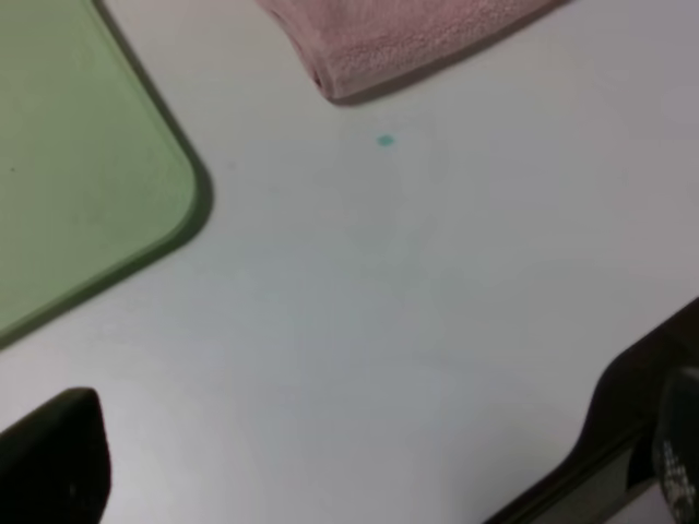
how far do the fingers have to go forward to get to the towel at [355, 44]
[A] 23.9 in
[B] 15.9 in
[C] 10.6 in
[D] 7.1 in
C
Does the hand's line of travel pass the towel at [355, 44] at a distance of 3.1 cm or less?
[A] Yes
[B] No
B
